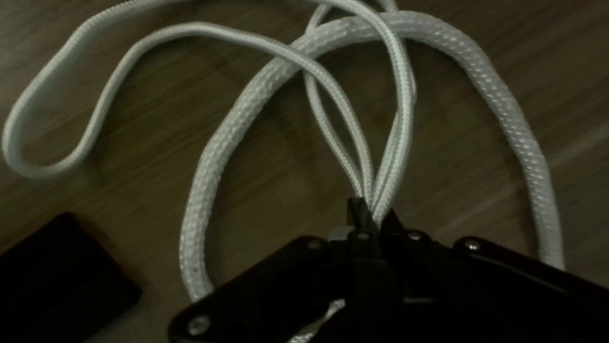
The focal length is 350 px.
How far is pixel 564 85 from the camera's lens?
9.11 inches

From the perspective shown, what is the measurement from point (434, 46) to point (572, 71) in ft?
0.353

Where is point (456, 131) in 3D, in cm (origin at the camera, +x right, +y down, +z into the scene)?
(9.7, -2.6, 22.4)

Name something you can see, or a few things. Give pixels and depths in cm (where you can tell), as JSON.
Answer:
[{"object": "thicker white rope", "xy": [531, 162]}, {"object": "dark block", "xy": [61, 281], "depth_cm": 19.6}, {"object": "thin white rope", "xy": [401, 95]}]

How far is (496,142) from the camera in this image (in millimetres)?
230

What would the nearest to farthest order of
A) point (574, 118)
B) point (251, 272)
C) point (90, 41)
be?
point (251, 272), point (90, 41), point (574, 118)

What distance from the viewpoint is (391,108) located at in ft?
0.703

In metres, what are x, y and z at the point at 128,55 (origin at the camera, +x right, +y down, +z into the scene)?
(-0.093, -0.062, 0.184)

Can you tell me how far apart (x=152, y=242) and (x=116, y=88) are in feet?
0.295

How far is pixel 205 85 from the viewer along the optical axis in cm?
19.6

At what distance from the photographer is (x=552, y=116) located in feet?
0.769

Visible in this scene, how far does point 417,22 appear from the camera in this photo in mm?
188

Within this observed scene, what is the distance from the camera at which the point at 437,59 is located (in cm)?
21.3

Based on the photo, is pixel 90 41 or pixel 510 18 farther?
pixel 510 18

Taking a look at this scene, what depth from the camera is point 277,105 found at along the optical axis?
20.3 centimetres

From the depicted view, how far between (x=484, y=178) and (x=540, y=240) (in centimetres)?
5.9

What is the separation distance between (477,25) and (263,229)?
0.597ft

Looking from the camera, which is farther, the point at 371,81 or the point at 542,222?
the point at 542,222
